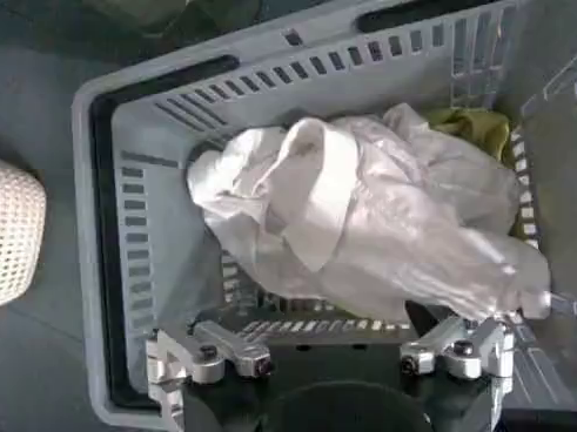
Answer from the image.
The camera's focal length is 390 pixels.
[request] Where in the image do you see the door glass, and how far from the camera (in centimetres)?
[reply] can't see any door glass
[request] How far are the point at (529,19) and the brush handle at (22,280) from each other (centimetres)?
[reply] not in this picture
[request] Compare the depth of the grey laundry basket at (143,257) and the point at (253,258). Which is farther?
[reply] the point at (253,258)
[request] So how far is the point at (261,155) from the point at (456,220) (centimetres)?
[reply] 19.0 centimetres
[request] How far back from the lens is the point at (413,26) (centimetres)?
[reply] 24.5 centimetres
